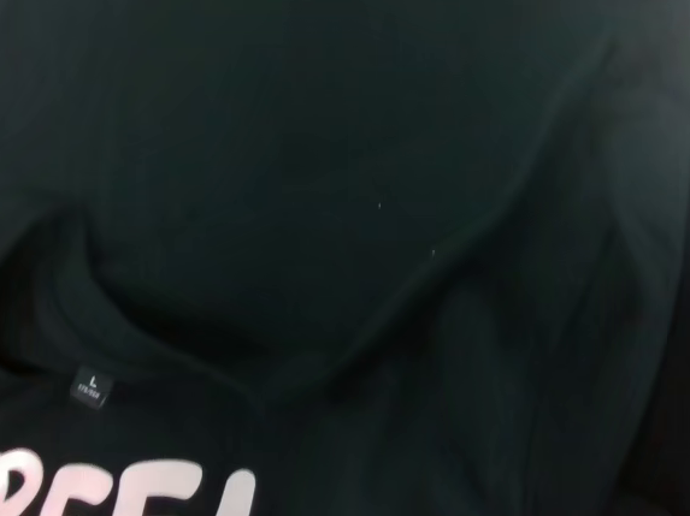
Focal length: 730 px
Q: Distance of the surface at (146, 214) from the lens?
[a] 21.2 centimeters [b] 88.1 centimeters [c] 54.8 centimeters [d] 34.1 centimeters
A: d
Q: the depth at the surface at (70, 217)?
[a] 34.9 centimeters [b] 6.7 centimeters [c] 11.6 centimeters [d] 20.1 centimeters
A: a
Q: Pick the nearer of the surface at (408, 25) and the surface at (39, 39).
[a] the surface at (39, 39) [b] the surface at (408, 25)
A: b
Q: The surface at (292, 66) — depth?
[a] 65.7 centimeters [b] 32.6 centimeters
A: b
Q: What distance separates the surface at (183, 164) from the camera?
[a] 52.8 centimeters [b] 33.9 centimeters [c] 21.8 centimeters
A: b
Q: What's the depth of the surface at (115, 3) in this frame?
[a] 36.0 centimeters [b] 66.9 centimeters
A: a
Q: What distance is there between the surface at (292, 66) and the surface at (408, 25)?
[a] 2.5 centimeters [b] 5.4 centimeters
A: b
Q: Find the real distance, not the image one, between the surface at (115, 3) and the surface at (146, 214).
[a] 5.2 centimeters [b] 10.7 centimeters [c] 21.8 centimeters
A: b
